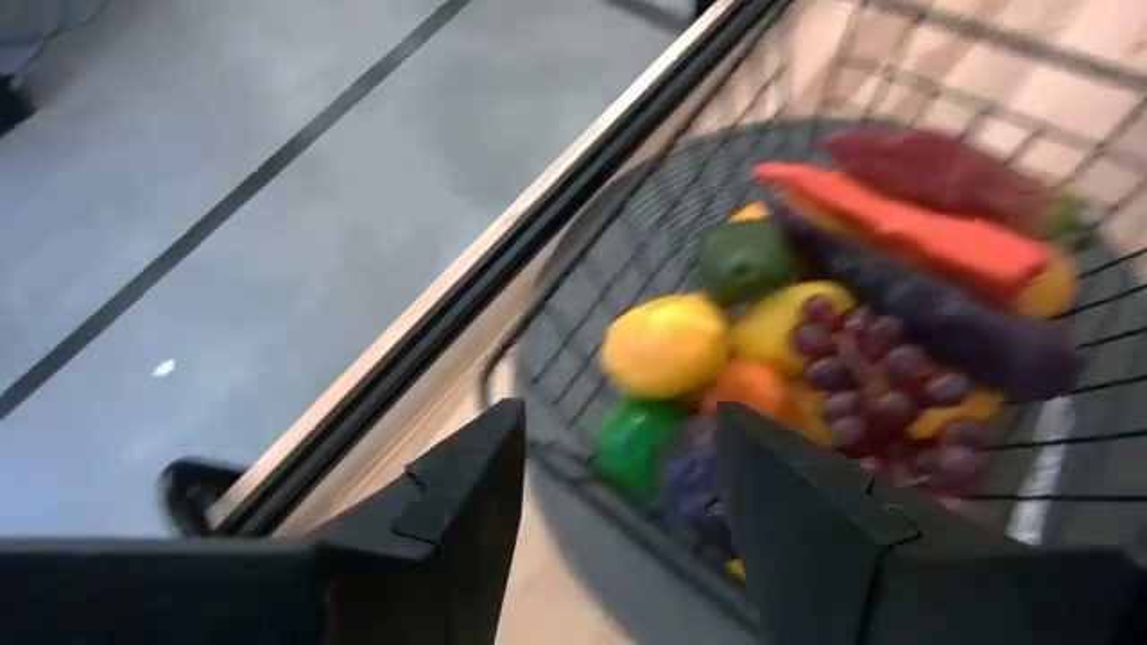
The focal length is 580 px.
Of the basket at column 837, row 63 and the lemon at column 667, row 339, the camera is closer to the lemon.
Along the camera's viewing axis, the aubergine at column 1006, row 348 is 10 inches out.
